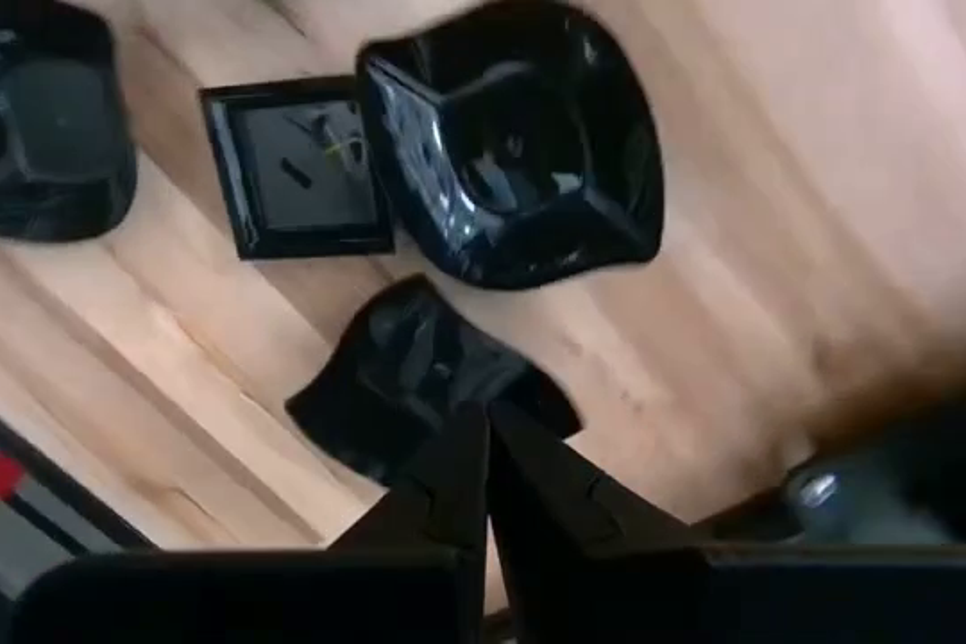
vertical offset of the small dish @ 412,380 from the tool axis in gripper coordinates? 4.3 centimeters down
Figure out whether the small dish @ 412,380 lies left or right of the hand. Left
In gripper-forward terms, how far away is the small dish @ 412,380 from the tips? 10.7 centimeters
